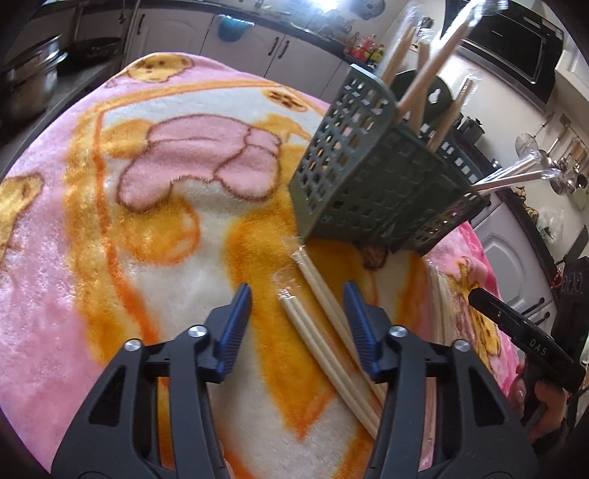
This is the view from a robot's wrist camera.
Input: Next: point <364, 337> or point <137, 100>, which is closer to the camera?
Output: Point <364, 337>
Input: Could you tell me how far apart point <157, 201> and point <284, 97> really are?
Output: 34.8 cm
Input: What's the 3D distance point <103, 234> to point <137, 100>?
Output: 19.9 cm
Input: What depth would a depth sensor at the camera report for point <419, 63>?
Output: 11.9 cm
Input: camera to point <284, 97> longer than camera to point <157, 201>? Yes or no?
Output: Yes
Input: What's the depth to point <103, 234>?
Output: 10.3 cm
